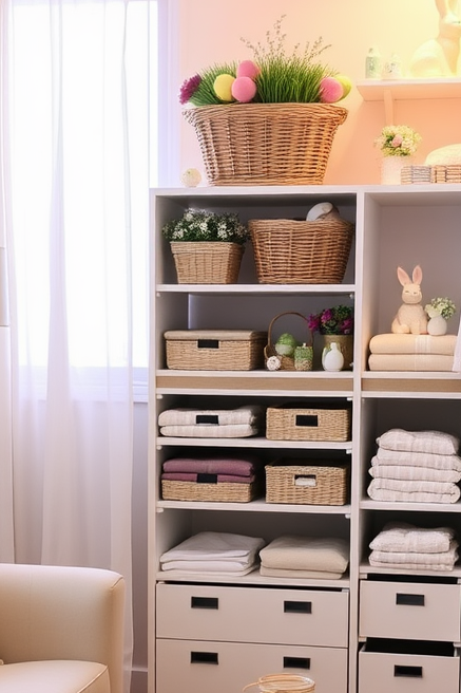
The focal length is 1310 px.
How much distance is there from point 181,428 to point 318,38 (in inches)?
52.4

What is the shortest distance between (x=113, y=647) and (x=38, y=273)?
56.5 inches

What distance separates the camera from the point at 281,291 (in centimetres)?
390

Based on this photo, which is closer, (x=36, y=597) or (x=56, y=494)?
(x=36, y=597)

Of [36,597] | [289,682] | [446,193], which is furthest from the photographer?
[446,193]

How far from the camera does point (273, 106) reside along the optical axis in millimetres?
3825

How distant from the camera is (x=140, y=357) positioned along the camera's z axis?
13.9 ft

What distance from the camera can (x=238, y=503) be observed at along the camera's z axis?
3.91 m

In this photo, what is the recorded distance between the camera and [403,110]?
4258 mm

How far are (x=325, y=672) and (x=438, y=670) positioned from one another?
1.08ft

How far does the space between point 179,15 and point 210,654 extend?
6.73 feet

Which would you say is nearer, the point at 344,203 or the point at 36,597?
the point at 36,597

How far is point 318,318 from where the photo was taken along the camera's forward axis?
3.96 metres

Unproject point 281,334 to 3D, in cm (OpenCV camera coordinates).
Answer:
(16, -4, 424)

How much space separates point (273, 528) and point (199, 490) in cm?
45

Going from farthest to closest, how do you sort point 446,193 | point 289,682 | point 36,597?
point 446,193 > point 36,597 > point 289,682

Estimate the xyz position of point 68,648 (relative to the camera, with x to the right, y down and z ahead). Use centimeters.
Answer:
(-39, 71, 306)

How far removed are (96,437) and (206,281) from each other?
0.62 metres

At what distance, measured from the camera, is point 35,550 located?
4.15m

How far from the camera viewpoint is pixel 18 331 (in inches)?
163

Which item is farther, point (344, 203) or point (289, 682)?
point (344, 203)

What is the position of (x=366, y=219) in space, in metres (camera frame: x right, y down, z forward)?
(0.39, -0.37, 3.88)

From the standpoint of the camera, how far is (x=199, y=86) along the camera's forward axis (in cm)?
393
